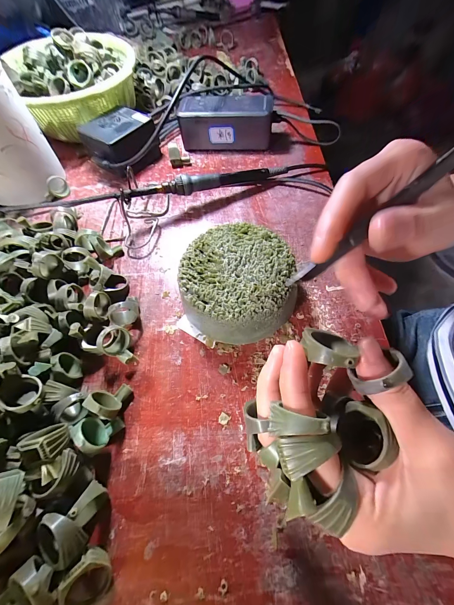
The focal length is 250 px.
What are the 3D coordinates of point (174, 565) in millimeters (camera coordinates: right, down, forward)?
(-32, 162, 156)

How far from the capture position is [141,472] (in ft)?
0.598

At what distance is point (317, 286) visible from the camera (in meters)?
0.245

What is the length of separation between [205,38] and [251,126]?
45.0cm

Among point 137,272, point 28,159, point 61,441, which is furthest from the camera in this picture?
point 28,159

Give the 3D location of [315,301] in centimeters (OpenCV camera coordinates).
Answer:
(8.6, -0.2, 23.8)

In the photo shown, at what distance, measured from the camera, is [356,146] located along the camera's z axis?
4.621 feet

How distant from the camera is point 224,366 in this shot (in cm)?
21.3

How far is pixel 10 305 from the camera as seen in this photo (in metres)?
0.214

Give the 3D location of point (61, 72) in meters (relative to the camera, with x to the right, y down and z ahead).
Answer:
(-0.223, -0.312, 0.349)

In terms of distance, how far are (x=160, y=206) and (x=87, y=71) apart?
21.8 cm

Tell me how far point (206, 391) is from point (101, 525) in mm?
107

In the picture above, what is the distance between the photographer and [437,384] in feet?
0.906

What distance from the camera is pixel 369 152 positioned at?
4.735 feet

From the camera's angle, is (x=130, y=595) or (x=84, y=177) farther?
(x=84, y=177)

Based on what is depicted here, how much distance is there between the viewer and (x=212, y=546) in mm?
159

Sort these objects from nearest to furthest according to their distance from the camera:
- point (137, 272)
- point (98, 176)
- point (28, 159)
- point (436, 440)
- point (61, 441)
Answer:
point (436, 440) → point (61, 441) → point (137, 272) → point (28, 159) → point (98, 176)

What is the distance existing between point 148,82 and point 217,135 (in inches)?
7.44

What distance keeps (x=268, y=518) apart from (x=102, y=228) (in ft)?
1.080

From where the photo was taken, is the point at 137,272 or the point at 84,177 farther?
the point at 84,177

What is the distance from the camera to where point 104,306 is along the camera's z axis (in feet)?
0.812

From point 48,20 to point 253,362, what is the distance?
70.7 cm

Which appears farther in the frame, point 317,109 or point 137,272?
point 317,109
